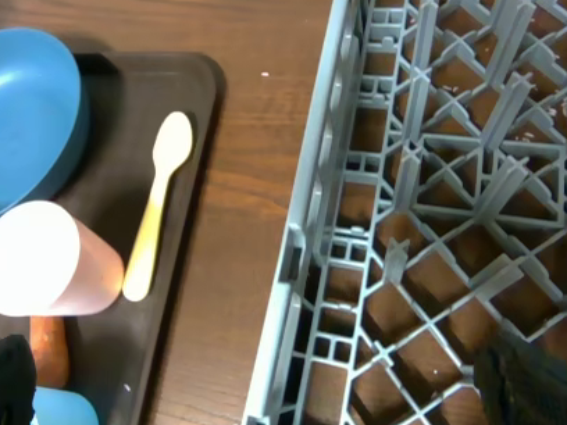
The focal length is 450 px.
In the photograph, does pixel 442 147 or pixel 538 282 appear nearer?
pixel 538 282

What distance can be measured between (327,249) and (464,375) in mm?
116

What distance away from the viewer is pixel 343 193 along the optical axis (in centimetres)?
34.4

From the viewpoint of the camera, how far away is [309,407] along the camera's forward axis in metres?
0.297

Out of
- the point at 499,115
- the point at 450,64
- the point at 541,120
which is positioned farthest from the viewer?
the point at 450,64

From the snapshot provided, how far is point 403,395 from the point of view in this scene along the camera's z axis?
289mm

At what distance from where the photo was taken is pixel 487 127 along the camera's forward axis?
31.2 centimetres

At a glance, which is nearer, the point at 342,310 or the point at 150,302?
the point at 342,310

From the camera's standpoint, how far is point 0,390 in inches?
3.11

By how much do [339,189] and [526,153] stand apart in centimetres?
12.9

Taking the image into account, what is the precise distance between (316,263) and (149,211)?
14.4cm

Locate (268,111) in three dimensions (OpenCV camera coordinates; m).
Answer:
(-0.013, -0.086, 0.385)

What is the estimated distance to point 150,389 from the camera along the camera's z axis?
324 millimetres

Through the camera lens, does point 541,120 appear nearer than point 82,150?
Yes

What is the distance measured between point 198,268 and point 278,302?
0.449 feet

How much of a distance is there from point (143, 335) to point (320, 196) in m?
0.173

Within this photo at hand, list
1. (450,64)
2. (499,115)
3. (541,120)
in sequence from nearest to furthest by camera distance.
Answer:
(499,115) < (541,120) < (450,64)

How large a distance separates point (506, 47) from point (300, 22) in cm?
17.7

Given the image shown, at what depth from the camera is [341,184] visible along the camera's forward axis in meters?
0.340

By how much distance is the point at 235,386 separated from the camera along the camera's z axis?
315mm

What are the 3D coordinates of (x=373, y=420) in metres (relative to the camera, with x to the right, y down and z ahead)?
(0.056, 0.132, 0.293)

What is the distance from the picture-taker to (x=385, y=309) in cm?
31.2

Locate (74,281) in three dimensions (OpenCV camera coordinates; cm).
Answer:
(-13.2, 4.4, 27.5)
